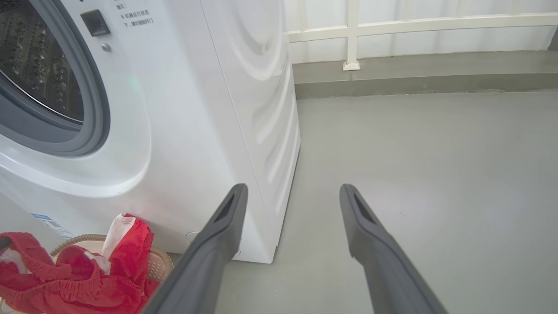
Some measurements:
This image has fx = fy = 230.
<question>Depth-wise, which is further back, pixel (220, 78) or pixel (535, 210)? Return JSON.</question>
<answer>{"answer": "pixel (535, 210)"}</answer>
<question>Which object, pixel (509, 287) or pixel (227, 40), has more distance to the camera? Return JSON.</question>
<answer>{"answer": "pixel (509, 287)"}</answer>
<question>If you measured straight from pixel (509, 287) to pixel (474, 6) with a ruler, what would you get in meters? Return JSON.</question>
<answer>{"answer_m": 1.040}</answer>
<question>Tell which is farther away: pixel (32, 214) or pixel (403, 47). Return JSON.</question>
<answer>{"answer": "pixel (403, 47)"}</answer>
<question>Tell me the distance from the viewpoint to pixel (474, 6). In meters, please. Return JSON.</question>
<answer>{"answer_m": 0.890}</answer>
